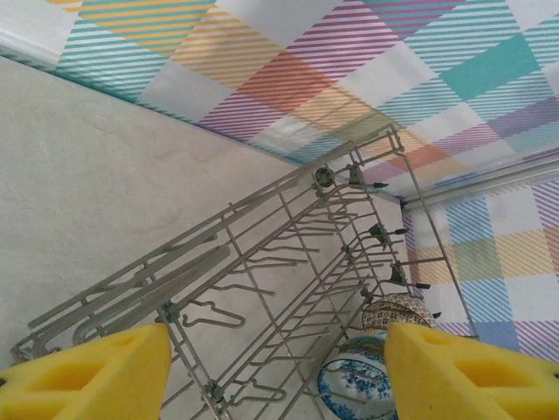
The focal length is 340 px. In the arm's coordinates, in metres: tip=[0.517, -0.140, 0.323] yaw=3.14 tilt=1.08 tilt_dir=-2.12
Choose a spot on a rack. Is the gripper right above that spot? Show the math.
Rack: at (214, 283)
Going straight down, the gripper lands at: (36, 351)
Error right in the image ≈ 0.172 m
Error up in the image ≈ 0.079 m
Image right, in the arm's axes = (cos(yaw), sin(yaw)) = (cos(3.14), sin(3.14)) = (-1.000, 0.002)
Image up, in the arm's axes = (-sin(yaw), cos(yaw)) = (-0.002, -1.000)
Move = error right · image right + error up · image up = 0.172 · (-1.000, 0.002) + 0.079 · (-0.002, -1.000) = (-0.172, -0.079) m
Goal = tip + move = (0.517, -0.140) + (-0.172, -0.079) = (0.345, -0.219) m
Distance to move = √((-0.172)² + (-0.079)²) = 0.189 m
Lined up (within 0.02 m)? 0.189 ≥ 0.02, so no
